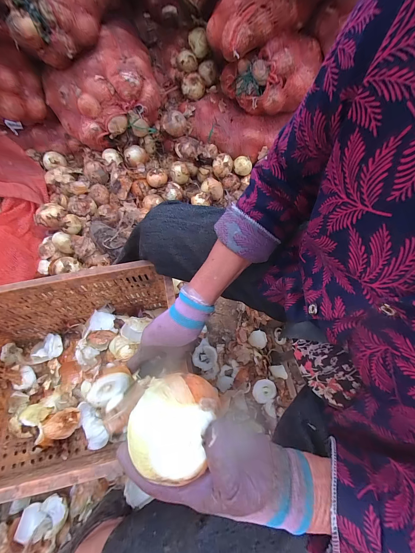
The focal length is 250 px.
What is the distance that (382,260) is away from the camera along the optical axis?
0.189 meters

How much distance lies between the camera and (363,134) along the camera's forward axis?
6.97 inches

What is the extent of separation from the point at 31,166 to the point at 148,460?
3.159 ft

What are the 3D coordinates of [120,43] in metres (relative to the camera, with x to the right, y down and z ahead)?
(-0.221, -0.590, 0.631)

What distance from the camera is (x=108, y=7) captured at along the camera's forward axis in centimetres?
61.1

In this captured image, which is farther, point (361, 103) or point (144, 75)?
point (144, 75)

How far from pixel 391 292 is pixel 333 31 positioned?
0.994 m

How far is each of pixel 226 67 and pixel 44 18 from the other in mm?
471

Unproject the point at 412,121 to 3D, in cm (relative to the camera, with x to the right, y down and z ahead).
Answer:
(12.3, -9.3, 15.0)

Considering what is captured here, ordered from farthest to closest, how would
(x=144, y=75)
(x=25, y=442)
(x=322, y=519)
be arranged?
1. (x=144, y=75)
2. (x=25, y=442)
3. (x=322, y=519)

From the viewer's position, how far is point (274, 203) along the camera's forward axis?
32.2 centimetres

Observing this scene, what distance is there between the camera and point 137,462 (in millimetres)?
205

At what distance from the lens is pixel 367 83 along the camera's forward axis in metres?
0.166

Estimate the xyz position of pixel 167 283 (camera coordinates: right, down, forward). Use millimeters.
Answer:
(-79, 14, 496)

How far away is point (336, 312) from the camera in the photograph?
246 mm

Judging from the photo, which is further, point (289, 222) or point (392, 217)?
point (289, 222)

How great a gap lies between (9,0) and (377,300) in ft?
3.082

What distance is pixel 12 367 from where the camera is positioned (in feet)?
2.110

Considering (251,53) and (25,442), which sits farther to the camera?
(251,53)

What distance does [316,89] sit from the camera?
232 mm

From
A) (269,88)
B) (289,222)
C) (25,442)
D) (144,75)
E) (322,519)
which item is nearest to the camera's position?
(322,519)

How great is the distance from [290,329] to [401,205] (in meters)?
0.219

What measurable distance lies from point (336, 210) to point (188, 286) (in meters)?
0.209
